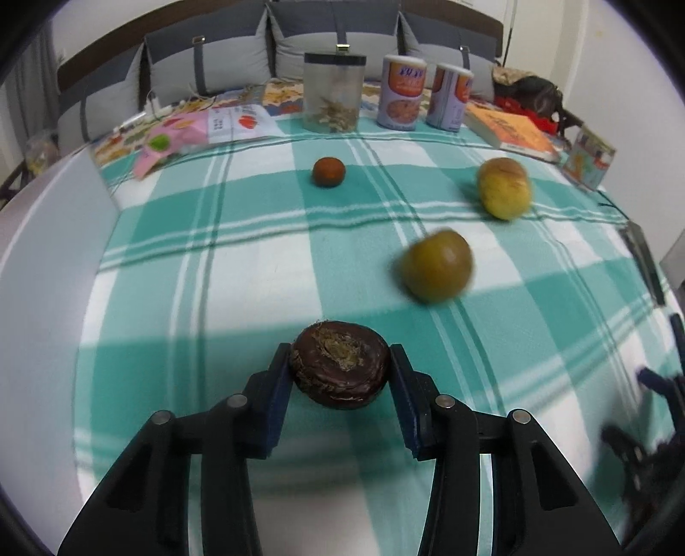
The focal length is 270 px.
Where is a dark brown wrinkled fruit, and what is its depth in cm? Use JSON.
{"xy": [338, 362], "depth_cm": 10.2}
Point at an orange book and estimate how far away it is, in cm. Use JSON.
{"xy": [507, 132], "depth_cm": 36.2}
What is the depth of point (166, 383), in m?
0.130
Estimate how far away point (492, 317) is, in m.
0.166
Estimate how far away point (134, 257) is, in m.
0.187
